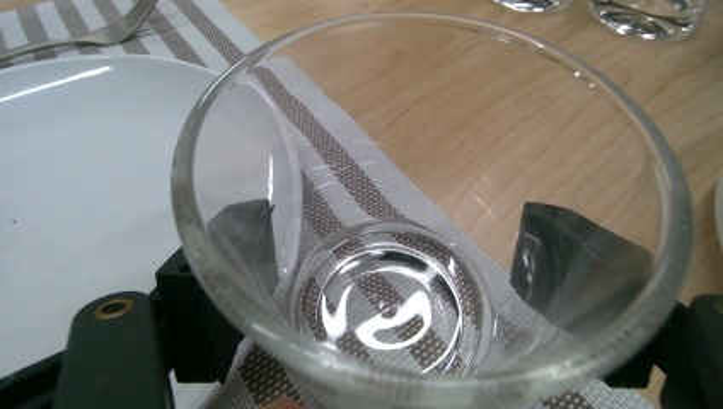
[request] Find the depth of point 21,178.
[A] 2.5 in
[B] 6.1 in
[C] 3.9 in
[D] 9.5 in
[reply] B
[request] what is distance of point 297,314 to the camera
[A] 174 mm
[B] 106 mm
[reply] B
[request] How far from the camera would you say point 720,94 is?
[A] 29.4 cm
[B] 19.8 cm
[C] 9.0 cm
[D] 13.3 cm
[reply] B
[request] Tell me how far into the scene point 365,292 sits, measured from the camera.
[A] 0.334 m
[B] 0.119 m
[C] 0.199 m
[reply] B
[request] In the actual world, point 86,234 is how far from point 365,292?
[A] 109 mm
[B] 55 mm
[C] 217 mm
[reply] A
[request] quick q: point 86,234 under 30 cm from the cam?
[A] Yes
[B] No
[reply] A
